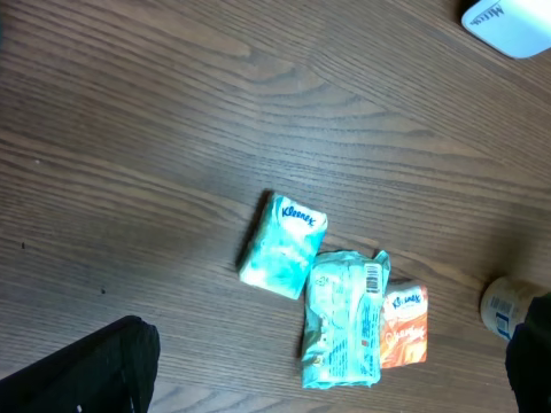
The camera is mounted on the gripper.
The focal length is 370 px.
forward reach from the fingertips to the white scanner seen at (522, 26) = 30 cm
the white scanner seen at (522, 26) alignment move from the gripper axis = right by 17 cm and up by 7 cm
